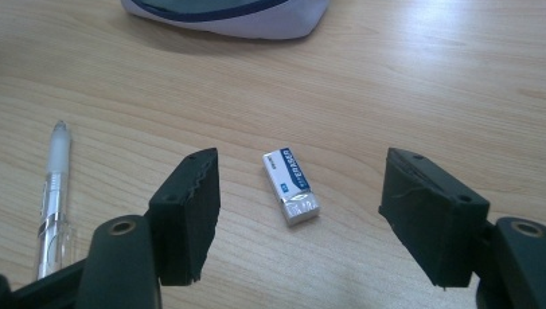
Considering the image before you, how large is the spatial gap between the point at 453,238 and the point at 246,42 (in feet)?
0.80

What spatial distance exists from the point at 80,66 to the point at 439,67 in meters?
0.31

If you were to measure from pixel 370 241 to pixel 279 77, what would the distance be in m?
0.14

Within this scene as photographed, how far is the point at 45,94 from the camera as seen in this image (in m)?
0.24

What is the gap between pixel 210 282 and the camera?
0.459ft

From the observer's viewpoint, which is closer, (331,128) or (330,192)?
(330,192)

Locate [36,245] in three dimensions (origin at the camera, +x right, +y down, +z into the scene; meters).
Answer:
(-0.128, 0.049, 0.158)

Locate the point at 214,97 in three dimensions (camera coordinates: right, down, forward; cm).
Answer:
(-4.5, -4.4, 22.3)

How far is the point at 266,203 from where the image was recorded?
164 millimetres

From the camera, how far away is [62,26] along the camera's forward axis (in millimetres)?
318

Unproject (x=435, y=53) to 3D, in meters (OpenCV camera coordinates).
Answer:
(0.134, -0.084, 0.238)

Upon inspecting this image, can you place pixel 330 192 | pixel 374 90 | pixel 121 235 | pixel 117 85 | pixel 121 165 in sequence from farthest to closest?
pixel 117 85 → pixel 374 90 → pixel 121 165 → pixel 330 192 → pixel 121 235

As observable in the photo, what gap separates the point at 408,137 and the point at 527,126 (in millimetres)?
77

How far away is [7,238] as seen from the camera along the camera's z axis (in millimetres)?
163

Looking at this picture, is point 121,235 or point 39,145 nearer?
point 121,235

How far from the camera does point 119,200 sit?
172 mm

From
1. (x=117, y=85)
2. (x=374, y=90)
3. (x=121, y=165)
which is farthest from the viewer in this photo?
(x=117, y=85)

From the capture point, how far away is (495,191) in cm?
15.8

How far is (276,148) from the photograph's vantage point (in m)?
0.19

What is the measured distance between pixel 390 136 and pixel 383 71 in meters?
0.07

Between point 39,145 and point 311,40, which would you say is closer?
point 39,145

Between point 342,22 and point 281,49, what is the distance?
0.235 feet

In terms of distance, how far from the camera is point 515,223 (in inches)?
2.57
